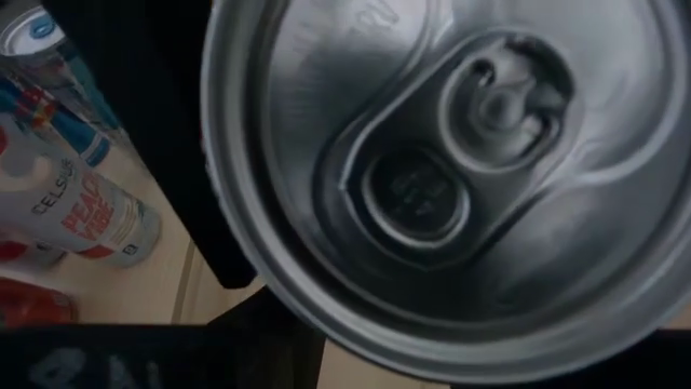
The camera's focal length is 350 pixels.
[request] How far into the scene is the spot at (129,211), counting from the camera (mm)? Answer in a sentence.
[reply] The spot at (129,211) sits 258 millimeters from the camera.
[request] Under 200 millimeters from the camera, the spot at (27,119)?
[reply] No.
[request] Estimate the distance from the camera to the spot at (75,71). Answer in mm. Answer in a sentence.
[reply] Relative to the camera, the spot at (75,71) sits at a depth of 222 millimeters.
[request] Is the spot at (90,253) less than 100 millimeters out from the lens?
[reply] No.
[request] From this vantage point, how far off is the spot at (193,120) (mm)? Answer in a sentence.
[reply] In this image, the depth of the spot at (193,120) is roughly 51 millimeters.
[request] How far away does the spot at (26,111) sit from the point where this was shot (mm)? Answer in a sentence.
[reply] From where the picture was taken, the spot at (26,111) is about 270 millimeters away.
